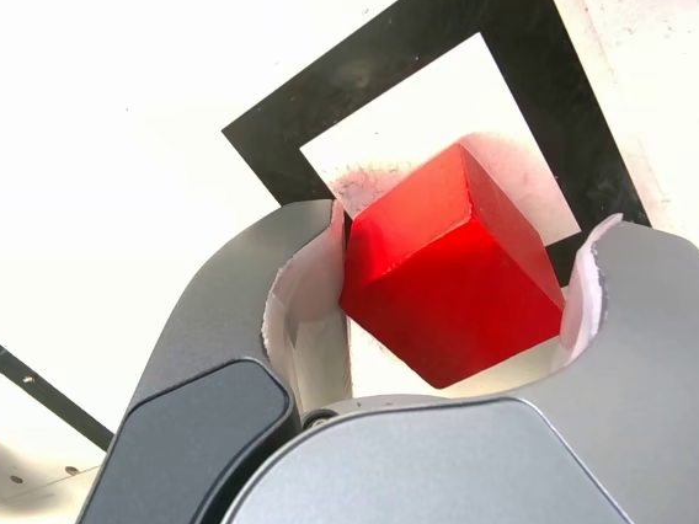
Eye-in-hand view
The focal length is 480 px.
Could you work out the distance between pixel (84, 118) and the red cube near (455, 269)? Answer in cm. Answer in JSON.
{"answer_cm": 13.0}
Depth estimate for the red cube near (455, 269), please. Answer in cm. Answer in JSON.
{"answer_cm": 10.9}
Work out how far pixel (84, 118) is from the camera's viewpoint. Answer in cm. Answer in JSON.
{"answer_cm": 15.5}
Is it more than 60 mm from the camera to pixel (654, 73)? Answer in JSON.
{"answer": true}
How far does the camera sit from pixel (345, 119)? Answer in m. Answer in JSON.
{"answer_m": 0.143}
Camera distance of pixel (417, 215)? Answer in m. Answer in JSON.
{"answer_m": 0.119}
